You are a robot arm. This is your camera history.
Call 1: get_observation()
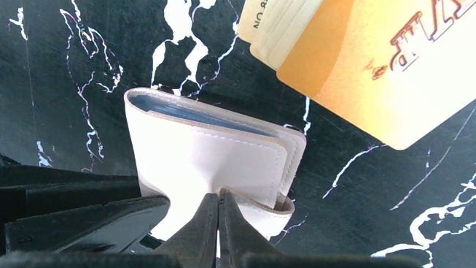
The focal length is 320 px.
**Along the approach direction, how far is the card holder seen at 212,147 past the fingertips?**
approximately 1.1 centimetres

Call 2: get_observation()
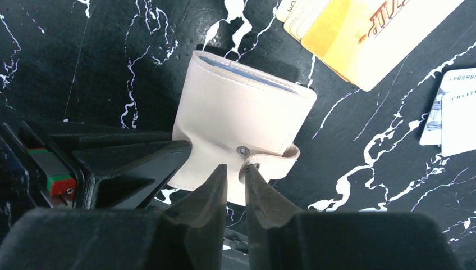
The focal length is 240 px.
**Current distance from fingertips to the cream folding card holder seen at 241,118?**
approximately 3.1 centimetres

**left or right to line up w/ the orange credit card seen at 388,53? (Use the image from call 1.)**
right

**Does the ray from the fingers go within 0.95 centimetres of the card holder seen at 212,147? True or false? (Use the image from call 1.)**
false

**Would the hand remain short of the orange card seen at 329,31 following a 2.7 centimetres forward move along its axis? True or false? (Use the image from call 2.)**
true

